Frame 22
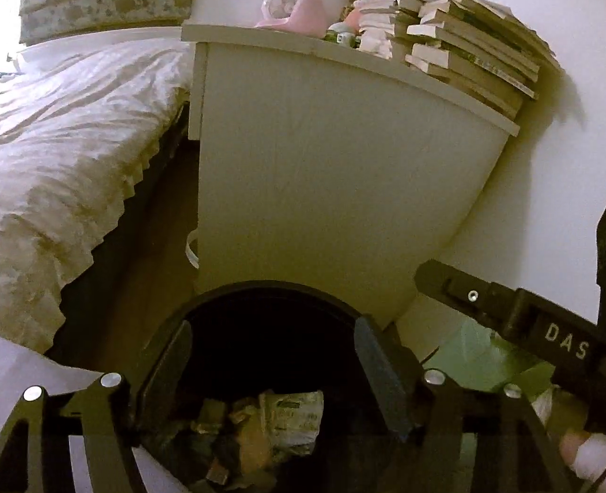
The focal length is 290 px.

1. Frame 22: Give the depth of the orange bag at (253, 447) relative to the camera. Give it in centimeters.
~37 centimetres
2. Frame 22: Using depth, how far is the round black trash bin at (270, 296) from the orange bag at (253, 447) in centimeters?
~26 centimetres
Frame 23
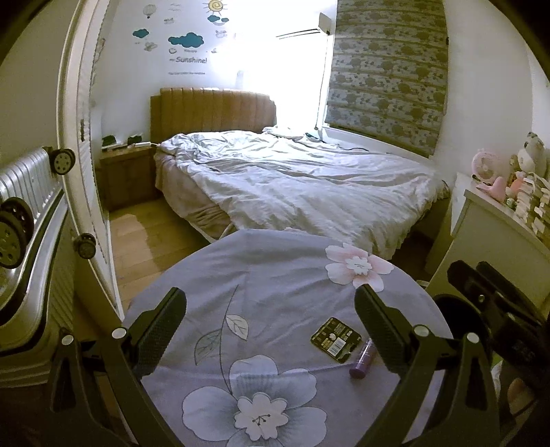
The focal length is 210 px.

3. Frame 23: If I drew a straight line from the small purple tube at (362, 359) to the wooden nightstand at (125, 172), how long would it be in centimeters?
~198 centimetres
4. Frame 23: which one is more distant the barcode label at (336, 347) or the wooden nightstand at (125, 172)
the wooden nightstand
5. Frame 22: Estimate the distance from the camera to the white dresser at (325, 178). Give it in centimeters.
~48 centimetres
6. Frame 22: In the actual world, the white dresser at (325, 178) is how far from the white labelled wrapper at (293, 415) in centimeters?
~39 centimetres
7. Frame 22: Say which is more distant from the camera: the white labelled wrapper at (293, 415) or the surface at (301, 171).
the surface at (301, 171)
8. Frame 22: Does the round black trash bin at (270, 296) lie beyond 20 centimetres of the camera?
yes
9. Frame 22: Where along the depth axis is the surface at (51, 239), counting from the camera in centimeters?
~36 centimetres
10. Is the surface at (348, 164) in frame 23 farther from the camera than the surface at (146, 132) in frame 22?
yes
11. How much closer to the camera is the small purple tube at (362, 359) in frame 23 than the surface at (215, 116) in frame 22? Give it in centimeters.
15 centimetres
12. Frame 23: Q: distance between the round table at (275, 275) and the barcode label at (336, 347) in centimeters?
~17 centimetres
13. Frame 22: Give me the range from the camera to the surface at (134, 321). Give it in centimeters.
~74 centimetres
